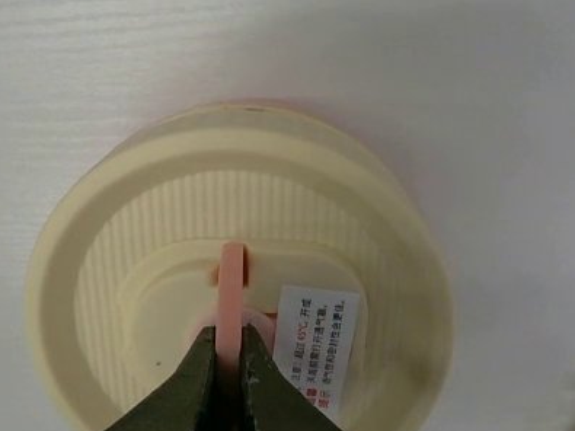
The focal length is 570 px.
Next: the surface at [230, 29] or the surface at [281, 273], which is closer to the camera?
surface at [281, 273]

How far into the scene is the surface at [200, 274], counting from the camera in inches? Leave out the unit.
5.7

What's the camera's distance to the surface at [296, 318] in inches? Leave out the unit.
5.8

Give me the range from the camera to the surface at [558, 112]. Answer in inches. Leave out the unit.
7.9

From the camera, how far is the surface at [549, 322] in inches? Leave out the unit.
8.9

What's the depth of the surface at [419, 21] in this frame in inches? Leave out the unit.
7.6

Any idea how far the surface at [200, 274] is from the surface at [281, 273] in inches? Leave out the unit.
0.8

